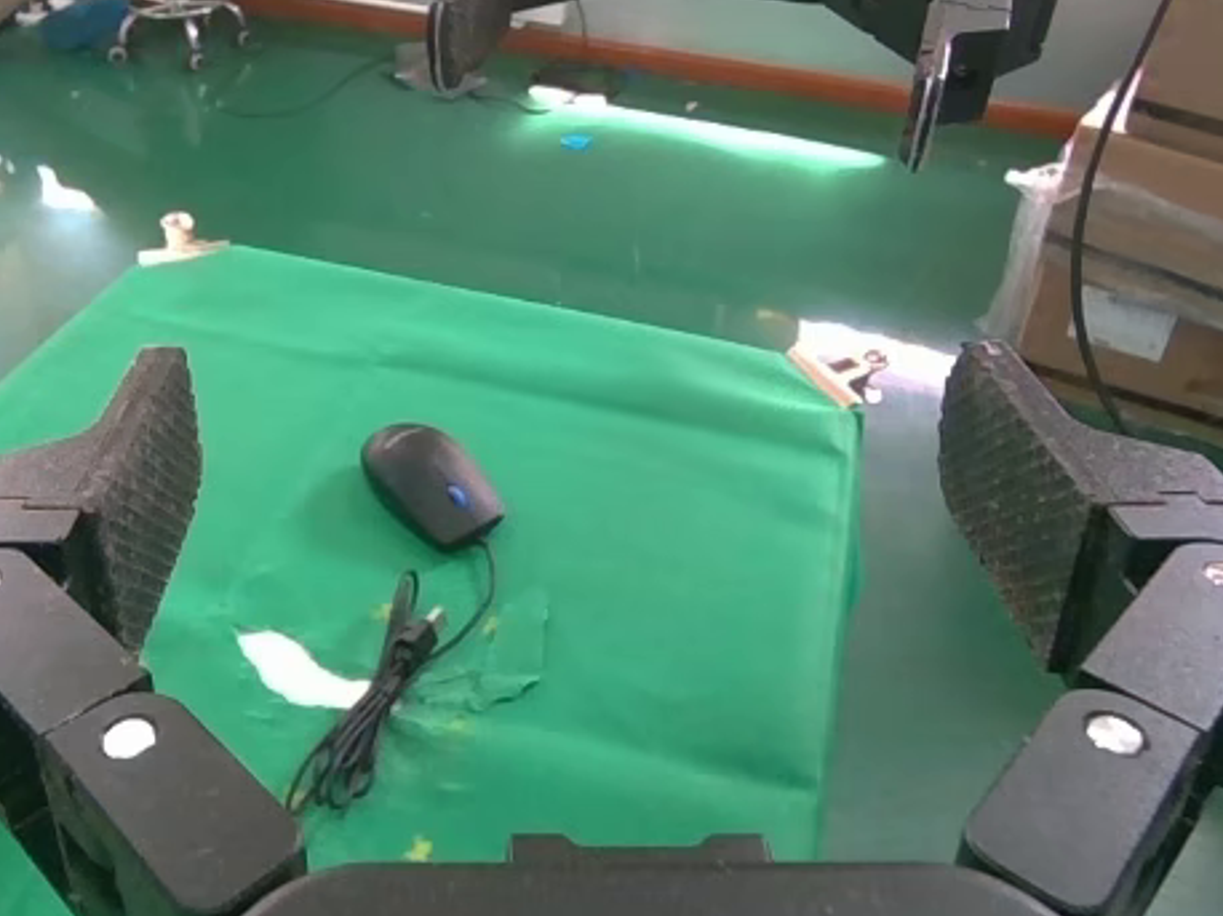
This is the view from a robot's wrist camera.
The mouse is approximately 5.7 cm in width.
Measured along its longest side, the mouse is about 9.5 cm.
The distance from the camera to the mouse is 70.8 cm.
